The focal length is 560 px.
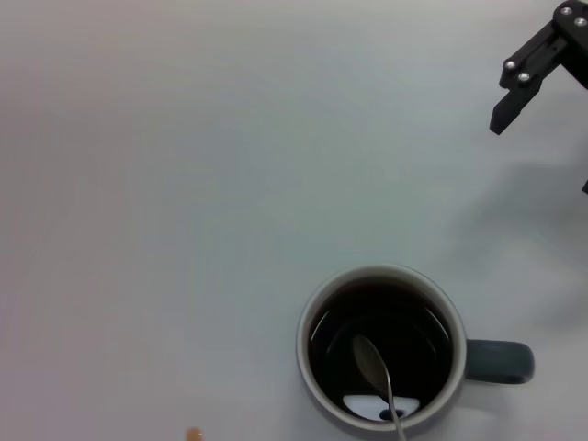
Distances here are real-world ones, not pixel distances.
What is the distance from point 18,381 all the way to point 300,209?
225 mm

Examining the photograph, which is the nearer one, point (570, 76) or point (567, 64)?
point (567, 64)

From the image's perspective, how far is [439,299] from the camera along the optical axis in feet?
0.94

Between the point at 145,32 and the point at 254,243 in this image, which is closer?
the point at 254,243

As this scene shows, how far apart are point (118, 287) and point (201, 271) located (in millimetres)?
61

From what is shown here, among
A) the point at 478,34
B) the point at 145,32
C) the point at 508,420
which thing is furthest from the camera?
the point at 145,32

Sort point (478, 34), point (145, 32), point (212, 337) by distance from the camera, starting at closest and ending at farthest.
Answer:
1. point (212, 337)
2. point (478, 34)
3. point (145, 32)

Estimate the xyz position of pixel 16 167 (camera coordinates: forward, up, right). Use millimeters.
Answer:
(440, 43, -211)

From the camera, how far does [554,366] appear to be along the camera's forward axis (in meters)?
0.33

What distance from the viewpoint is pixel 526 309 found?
1.128 ft

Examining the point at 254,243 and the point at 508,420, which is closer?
the point at 508,420

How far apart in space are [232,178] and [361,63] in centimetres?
12.9

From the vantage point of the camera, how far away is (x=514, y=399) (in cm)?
32.9

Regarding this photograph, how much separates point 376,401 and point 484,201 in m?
0.15

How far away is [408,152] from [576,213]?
0.11m

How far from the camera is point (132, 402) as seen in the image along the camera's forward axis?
0.37m

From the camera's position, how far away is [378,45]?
1.383 ft

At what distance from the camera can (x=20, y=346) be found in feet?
1.28

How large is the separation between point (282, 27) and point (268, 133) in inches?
3.66

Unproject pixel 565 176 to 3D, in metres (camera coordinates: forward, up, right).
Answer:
(0.366, 0.030, 0.180)

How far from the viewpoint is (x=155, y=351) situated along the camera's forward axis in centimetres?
37.5

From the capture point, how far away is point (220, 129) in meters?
0.42

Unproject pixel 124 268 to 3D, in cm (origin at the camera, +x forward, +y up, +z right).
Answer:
(39.8, -3.3, -11.6)
